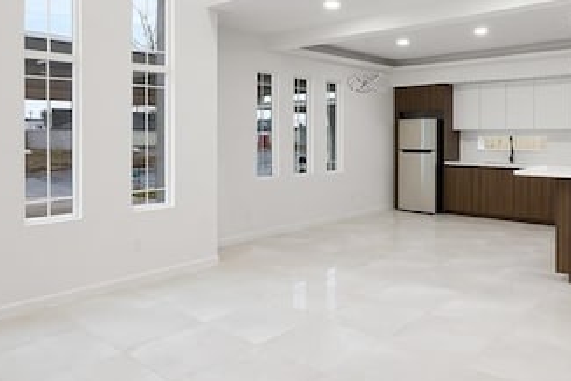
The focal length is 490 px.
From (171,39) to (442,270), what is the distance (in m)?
3.50

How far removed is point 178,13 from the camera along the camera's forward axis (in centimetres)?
491

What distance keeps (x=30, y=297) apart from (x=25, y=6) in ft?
7.43

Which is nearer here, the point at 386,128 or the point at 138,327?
the point at 138,327

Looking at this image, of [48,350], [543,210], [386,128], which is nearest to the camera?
[48,350]

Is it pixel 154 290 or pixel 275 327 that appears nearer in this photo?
pixel 275 327

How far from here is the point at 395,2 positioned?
15.7 feet

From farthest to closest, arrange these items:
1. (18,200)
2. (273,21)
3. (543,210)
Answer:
(543,210), (273,21), (18,200)

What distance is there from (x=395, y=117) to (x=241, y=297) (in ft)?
19.2

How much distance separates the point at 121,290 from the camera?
15.4ft

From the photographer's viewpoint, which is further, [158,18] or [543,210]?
[543,210]

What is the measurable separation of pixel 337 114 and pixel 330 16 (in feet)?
9.06

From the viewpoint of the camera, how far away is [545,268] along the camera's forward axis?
189 inches

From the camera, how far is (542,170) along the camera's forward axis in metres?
4.55

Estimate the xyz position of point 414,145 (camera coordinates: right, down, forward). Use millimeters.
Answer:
(2383, -816, 8721)

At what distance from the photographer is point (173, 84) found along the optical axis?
4.95 m

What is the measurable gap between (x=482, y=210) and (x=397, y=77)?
288cm

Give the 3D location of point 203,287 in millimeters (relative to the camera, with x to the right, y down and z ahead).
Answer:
(-687, 845, 4665)

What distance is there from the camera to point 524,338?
3.14 m

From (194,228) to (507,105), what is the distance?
5525 millimetres

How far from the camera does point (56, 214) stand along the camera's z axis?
4481 mm

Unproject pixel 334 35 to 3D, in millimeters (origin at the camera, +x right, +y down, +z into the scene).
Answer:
(614, -1890, 5866)

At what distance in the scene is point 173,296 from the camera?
14.6 ft
